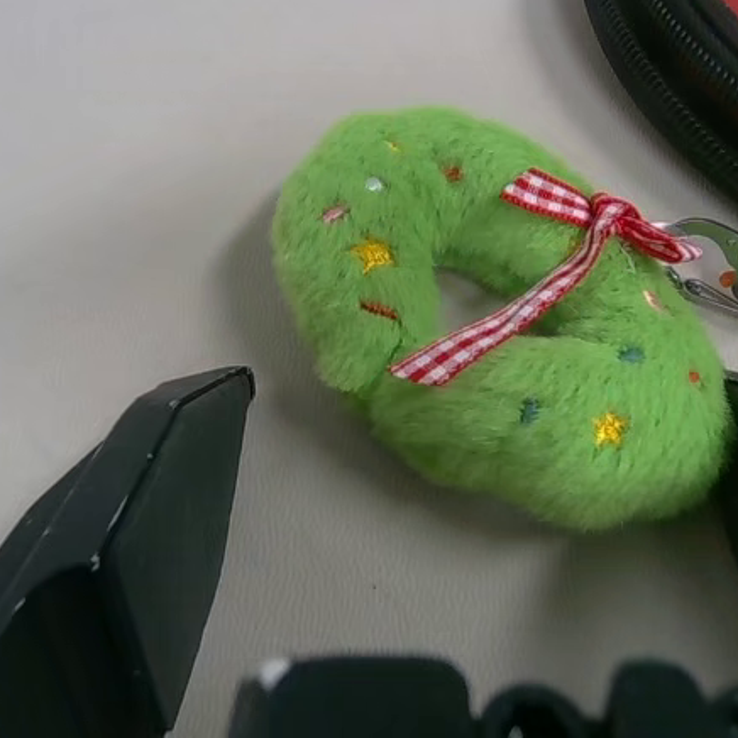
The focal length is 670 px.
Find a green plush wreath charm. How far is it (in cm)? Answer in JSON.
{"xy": [574, 407], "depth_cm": 8.5}
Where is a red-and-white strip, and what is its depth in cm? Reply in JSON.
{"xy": [608, 217], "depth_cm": 10.0}
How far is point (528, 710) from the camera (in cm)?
6.0
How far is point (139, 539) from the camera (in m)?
0.06
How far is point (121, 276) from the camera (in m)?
0.12
